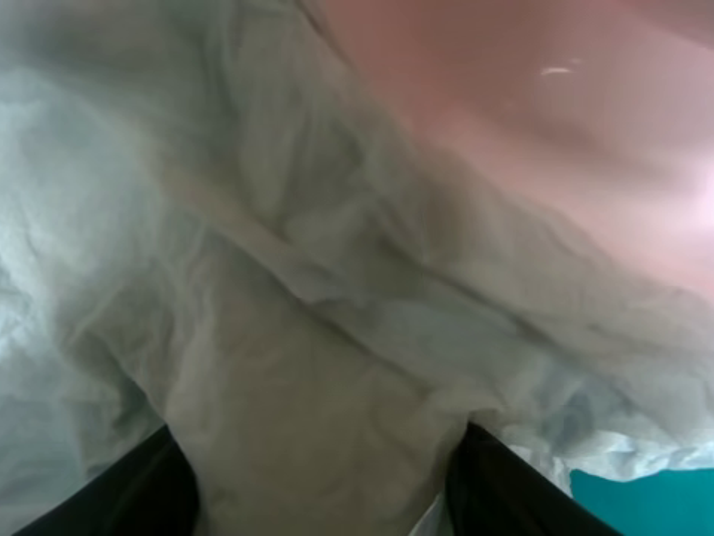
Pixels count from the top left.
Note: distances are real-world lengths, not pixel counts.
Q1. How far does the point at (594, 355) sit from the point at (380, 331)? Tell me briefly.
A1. Best guess: 0.041 m.

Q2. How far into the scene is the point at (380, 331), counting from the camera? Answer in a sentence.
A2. It's roughly 0.088 m from the lens.

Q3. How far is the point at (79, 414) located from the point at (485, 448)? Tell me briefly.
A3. Around 0.077 m.

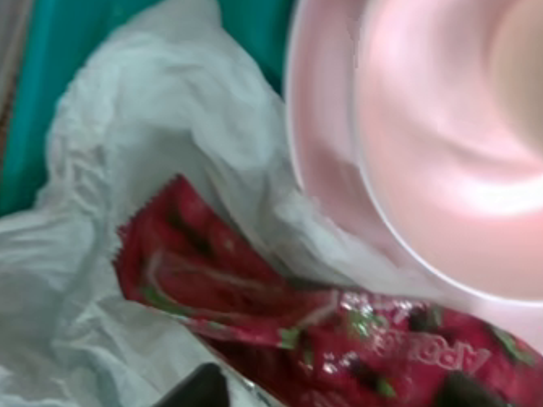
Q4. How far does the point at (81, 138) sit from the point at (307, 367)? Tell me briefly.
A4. Best guess: 0.091 m.

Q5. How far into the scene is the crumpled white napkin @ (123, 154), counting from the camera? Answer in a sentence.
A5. It's roughly 0.164 m from the lens.

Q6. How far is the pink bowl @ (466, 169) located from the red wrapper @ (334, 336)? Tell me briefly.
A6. Around 0.079 m.

